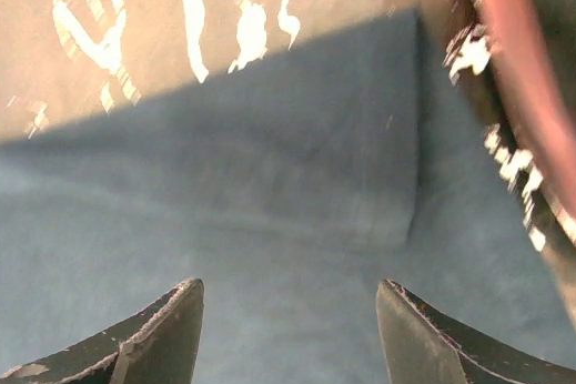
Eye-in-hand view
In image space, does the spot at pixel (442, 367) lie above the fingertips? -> No
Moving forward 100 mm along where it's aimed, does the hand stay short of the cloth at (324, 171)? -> No
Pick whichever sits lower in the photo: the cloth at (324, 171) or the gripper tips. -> The gripper tips
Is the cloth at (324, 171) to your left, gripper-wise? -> No
